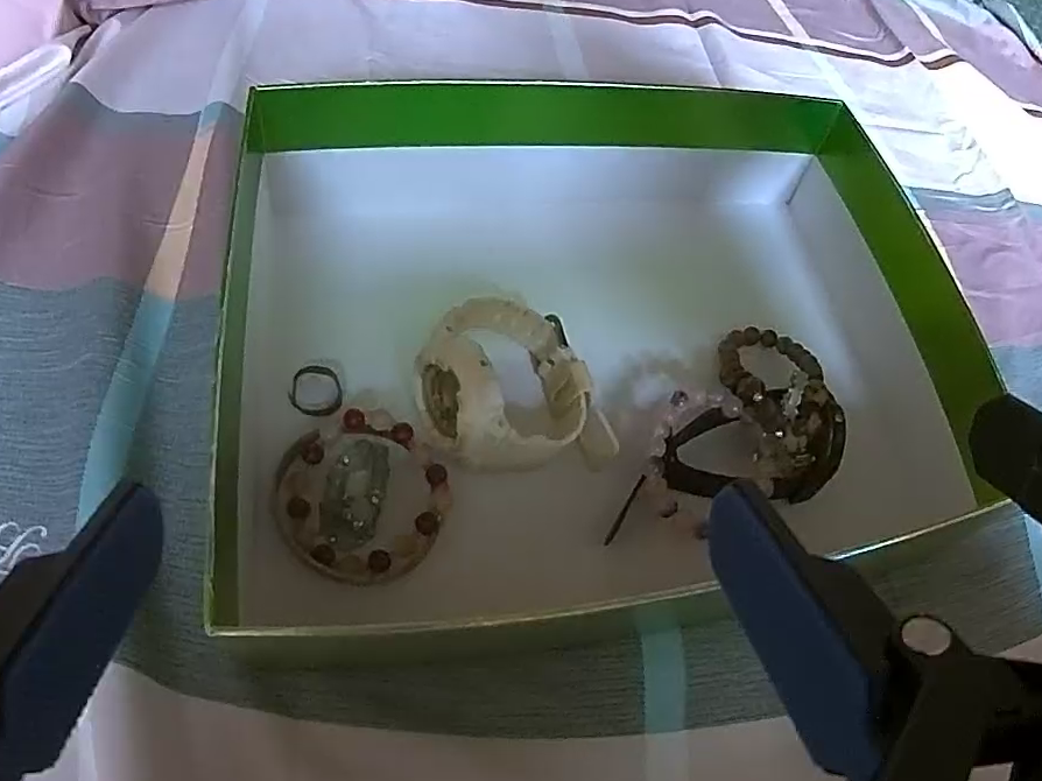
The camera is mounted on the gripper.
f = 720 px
- the jewelry @ <549, 416> width across: 6.4 centimetres
